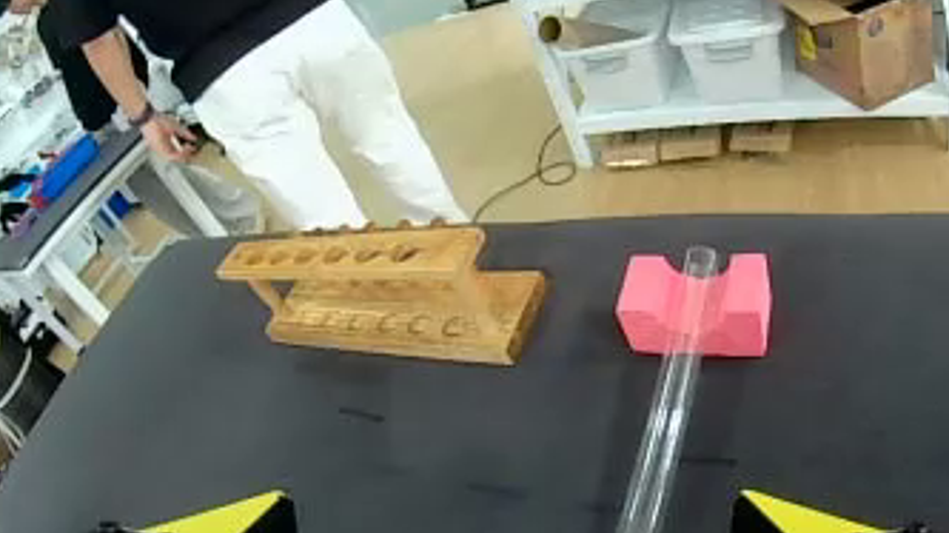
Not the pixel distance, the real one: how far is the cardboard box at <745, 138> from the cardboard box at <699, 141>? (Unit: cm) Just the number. 14.1
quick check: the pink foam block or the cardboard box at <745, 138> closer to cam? pink foam block
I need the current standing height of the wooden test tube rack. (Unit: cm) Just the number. 8.5
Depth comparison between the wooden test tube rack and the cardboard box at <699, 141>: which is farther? cardboard box
